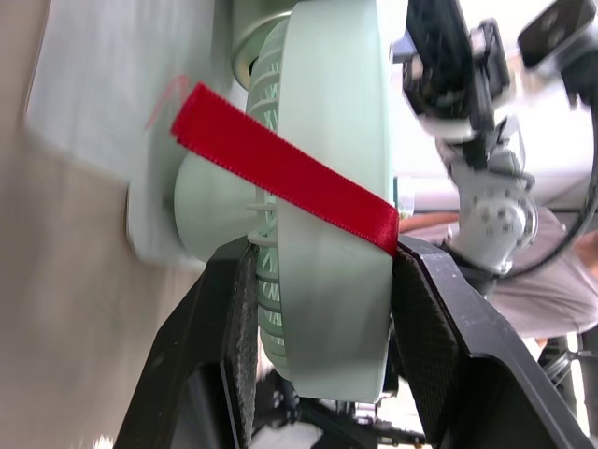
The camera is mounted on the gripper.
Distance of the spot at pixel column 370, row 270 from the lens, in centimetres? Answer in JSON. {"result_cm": 7.8}
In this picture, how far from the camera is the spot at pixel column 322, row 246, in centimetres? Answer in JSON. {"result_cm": 7.6}
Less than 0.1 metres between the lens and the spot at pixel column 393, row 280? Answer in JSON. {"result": true}
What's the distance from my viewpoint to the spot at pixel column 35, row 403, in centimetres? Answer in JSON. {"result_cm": 8.5}
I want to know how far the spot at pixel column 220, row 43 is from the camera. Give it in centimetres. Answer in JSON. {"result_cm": 17.6}
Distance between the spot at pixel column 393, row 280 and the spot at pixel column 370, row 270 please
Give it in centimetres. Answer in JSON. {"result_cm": 1.0}
